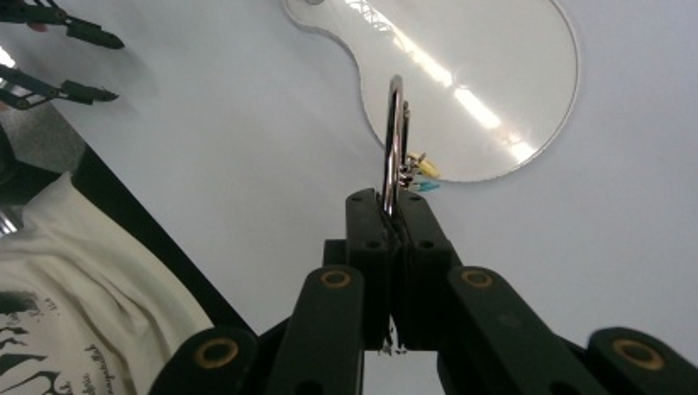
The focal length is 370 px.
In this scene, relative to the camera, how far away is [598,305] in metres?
0.30

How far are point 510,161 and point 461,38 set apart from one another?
0.357 ft

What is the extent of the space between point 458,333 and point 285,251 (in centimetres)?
29.4

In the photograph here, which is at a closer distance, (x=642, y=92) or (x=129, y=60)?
(x=642, y=92)

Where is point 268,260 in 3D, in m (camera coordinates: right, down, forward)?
(-0.077, 0.060, 0.353)

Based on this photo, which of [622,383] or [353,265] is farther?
[353,265]

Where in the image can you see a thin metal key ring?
(393, 143)

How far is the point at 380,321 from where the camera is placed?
81 mm

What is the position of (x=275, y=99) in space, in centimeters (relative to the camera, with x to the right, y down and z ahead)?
(-6.7, -9.0, 33.7)

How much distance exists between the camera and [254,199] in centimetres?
35.0

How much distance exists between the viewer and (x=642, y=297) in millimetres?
295

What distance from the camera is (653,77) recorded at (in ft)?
0.92

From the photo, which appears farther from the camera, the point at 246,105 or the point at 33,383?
the point at 33,383

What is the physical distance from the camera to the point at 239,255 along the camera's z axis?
358 mm

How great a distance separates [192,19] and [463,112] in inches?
10.38

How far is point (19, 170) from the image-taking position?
0.52 meters

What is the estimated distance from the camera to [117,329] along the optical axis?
1.393ft

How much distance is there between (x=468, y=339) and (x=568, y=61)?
301mm
